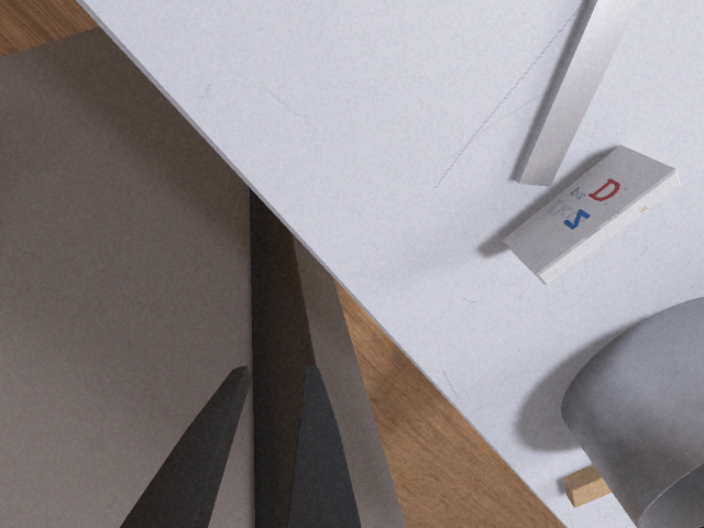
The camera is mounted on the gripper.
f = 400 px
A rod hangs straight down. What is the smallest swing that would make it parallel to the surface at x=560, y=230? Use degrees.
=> 0
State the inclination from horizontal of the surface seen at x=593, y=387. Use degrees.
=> 88
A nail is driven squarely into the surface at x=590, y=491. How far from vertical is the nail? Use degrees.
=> 0
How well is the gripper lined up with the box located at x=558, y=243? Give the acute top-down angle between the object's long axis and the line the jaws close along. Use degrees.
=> 43
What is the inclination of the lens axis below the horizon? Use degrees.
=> 53
